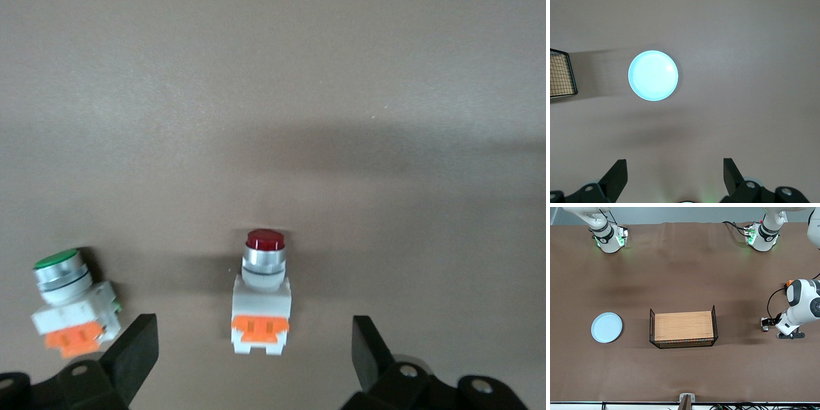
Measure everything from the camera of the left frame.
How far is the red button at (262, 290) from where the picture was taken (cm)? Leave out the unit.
20.7
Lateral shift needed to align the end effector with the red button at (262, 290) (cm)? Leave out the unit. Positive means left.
-0.2
